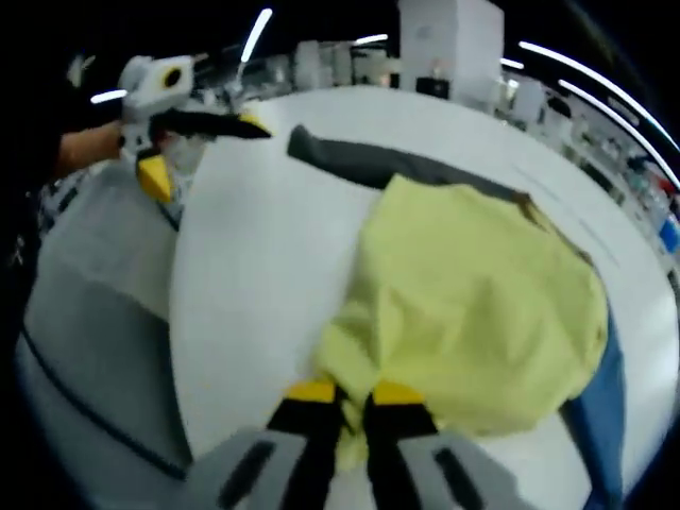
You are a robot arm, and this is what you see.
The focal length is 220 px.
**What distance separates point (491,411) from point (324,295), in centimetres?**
The distance is about 13.6 centimetres.

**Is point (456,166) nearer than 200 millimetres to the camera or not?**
no

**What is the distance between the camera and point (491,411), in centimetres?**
I'd say 9.0 centimetres.

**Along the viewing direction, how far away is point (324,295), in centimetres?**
I'd estimate 16.0 centimetres.

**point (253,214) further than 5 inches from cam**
yes

